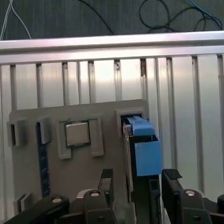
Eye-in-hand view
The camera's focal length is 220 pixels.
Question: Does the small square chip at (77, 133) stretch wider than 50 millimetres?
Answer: no

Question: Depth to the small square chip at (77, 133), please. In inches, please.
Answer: 12.3 inches

